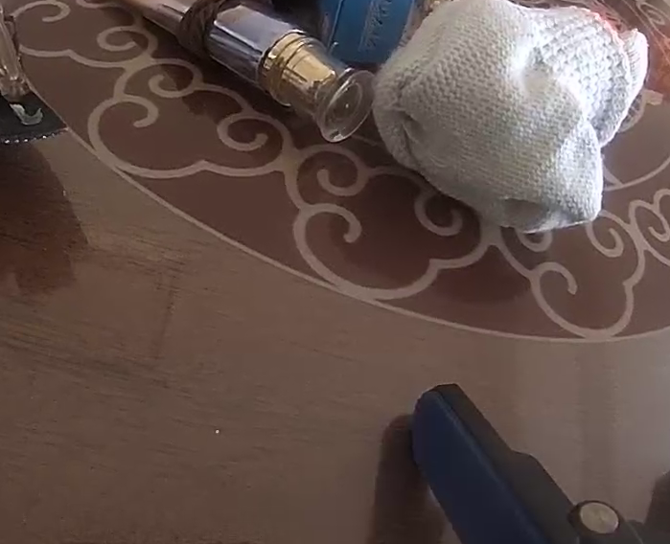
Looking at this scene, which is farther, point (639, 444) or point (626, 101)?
point (626, 101)

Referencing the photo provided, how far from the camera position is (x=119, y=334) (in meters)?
0.120

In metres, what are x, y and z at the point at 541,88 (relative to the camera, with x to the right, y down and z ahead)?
(0.051, -0.041, 0.130)

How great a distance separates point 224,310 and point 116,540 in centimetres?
5.5

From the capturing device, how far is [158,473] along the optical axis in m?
0.107

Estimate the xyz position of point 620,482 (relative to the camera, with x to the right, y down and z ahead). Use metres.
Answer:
(0.075, 0.052, 0.130)

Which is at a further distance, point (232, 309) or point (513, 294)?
point (513, 294)

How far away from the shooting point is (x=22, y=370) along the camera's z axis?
0.360 ft

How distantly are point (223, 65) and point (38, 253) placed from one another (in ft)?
0.275

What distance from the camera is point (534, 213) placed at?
0.482ft

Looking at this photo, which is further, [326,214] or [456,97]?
[326,214]

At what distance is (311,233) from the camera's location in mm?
146

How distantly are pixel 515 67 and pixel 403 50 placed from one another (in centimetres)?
2.8

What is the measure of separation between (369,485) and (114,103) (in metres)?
0.121

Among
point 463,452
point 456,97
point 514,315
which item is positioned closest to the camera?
point 463,452

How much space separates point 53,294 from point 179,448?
0.148 feet

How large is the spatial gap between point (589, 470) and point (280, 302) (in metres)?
0.088

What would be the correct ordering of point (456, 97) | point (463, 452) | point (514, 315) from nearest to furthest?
1. point (463, 452)
2. point (456, 97)
3. point (514, 315)

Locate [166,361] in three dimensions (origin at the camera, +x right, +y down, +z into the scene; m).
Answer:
(-0.035, 0.019, 0.120)

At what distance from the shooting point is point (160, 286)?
0.420 ft

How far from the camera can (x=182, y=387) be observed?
0.118 meters

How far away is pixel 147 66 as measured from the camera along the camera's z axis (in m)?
0.164

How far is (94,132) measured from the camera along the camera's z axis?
0.480ft
